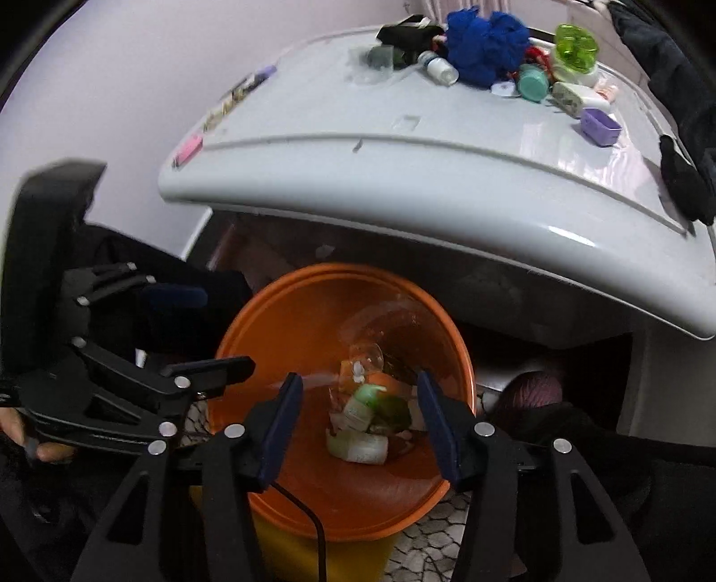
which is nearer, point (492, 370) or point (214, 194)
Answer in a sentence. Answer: Weighing point (492, 370) against point (214, 194) for camera distance, the nearer is point (214, 194).
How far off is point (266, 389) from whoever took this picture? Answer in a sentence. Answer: The depth of point (266, 389) is 30.3 cm.
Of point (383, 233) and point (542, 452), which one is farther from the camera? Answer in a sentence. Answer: Comparing point (383, 233) and point (542, 452), the more distant object is point (383, 233).
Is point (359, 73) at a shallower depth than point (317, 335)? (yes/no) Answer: yes
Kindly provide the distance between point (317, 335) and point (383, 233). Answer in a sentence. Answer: The estimated distance from point (383, 233) to point (317, 335) is 21.2 cm.
